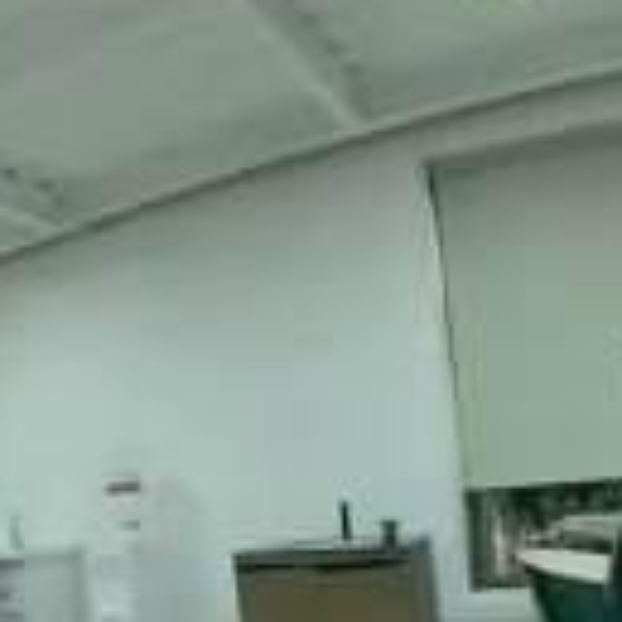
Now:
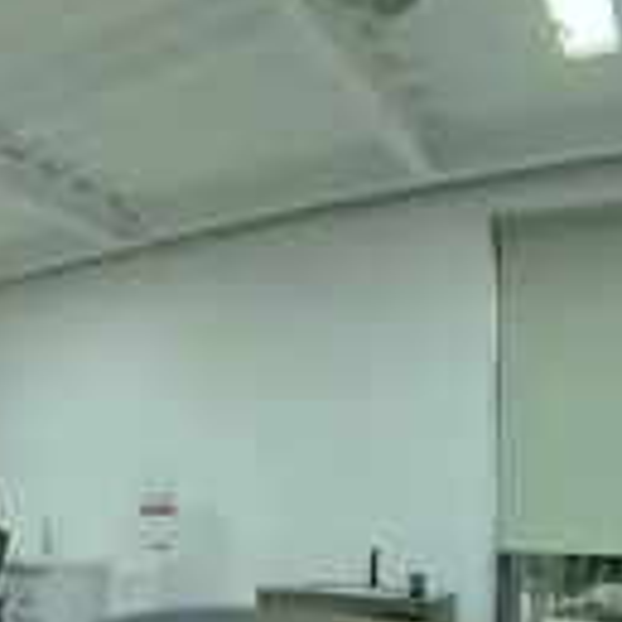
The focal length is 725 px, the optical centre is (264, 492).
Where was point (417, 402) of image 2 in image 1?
[369, 353]
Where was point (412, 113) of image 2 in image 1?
[334, 65]
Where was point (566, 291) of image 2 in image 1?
[505, 228]
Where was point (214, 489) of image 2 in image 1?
[179, 462]
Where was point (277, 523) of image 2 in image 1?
[245, 488]
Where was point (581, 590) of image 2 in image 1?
[552, 520]
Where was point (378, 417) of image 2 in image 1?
[333, 371]
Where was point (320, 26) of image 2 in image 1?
out of view
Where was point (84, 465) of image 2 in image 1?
[45, 453]
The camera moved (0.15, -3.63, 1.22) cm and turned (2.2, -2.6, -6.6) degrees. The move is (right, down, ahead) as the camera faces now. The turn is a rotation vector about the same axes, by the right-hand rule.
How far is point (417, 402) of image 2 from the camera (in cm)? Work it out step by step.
Match in image 1: (369, 353)
Lens distortion: small
Corrected for the turn = (369, 353) rotated by (-2.2, 2.6, 6.6) degrees = (416, 395)
Shift in y = 395 − 402 = -7 px, too small to triangulate
Estimated depth ≈ 337.8 cm
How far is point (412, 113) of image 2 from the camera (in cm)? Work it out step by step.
Match in image 1: (334, 65)
Lens distortion: too large to triangulate
Estimated depth ≈ 288.7 cm
